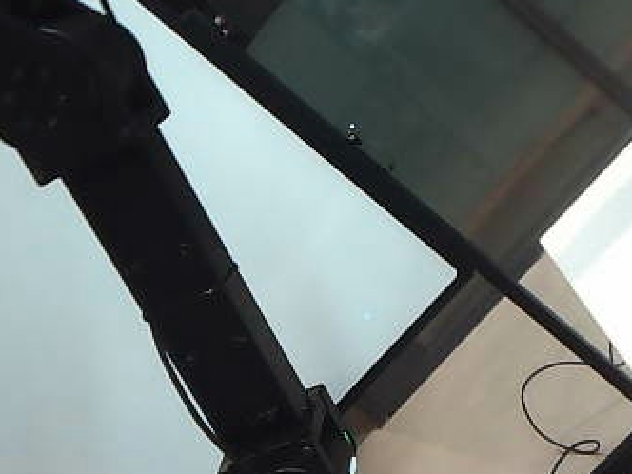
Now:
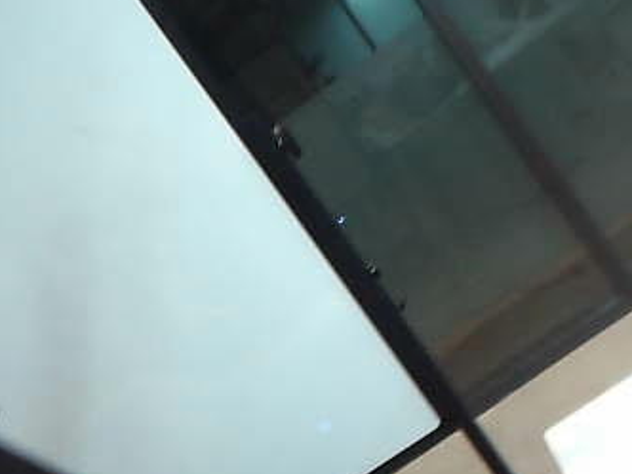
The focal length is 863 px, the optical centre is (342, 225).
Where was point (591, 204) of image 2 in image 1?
[596, 48]
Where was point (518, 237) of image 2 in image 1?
[530, 99]
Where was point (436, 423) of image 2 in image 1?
[459, 280]
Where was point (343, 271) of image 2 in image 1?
[329, 152]
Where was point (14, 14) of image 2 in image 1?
out of view
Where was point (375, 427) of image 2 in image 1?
[400, 298]
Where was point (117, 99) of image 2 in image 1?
hidden
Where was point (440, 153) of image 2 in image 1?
[432, 34]
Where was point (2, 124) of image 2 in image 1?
out of view
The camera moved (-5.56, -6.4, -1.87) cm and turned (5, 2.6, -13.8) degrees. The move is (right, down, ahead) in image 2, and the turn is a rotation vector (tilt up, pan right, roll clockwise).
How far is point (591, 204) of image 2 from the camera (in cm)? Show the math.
Match in image 1: (596, 48)
Lens distortion: small
Without the rotation = (596, 48) rotated by (-5, -2.6, 13.8) degrees = (577, 185)
Disparity in y = 185 - 204 = -19 px
Pixels from centre = 185 - 225 = -40 px
Depth = (focal length · move down - pixels from centre · move ahead) / disparity = (863 · (-6.4) - (-40) · (-1.87)) / (-19) = (-5523.2 - 74.8) / (-19) = -5598 / (-19) = 294.6 cm
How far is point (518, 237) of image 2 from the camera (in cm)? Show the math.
Match in image 1: (530, 99)
Lens distortion: small
Without the rotation = (530, 99) rotated by (-5, -2.6, 13.8) degrees = (504, 218)
Disparity in y = 218 - 237 = -19 px
Pixels from centre = 218 - 225 = -7 px
Depth = (focal length · move down - pixels from centre · move ahead) / disparity = (863 · (-6.4) - (-7) · (-1.87)) / (-19) = (-5523.2 - 13.09) / (-19) = -5536.29 / (-19) = 291.4 cm
